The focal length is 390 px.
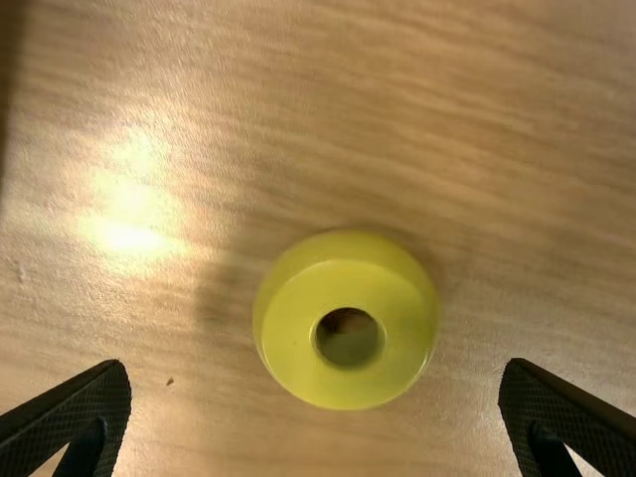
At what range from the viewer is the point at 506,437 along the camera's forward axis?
127 mm

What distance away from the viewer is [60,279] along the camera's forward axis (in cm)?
11.6

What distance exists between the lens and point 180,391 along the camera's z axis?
12.6cm

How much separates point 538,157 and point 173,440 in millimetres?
145

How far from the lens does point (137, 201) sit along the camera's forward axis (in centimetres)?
10.8

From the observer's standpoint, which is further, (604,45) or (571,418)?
(604,45)

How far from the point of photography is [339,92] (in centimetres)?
9.8

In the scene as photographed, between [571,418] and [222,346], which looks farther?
[222,346]

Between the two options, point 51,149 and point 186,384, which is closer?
point 51,149

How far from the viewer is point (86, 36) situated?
0.097 meters

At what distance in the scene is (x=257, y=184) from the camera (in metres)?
0.106

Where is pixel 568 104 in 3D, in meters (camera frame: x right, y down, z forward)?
(0.065, -0.034, 0.097)

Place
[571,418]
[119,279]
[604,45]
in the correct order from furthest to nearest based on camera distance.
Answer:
[119,279] > [604,45] > [571,418]

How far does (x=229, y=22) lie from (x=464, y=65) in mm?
59

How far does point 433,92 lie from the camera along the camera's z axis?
0.097 metres

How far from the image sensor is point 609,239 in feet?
0.349

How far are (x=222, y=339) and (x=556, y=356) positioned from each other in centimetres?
10.3

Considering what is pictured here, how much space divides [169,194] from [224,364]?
0.056 metres

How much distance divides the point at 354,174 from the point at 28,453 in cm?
8.9

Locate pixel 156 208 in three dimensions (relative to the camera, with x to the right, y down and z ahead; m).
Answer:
(-0.044, -0.009, 0.108)

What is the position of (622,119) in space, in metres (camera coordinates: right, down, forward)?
(0.079, -0.031, 0.097)

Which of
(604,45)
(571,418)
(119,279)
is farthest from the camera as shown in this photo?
(119,279)

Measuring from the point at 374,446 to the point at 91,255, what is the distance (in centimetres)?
10.9
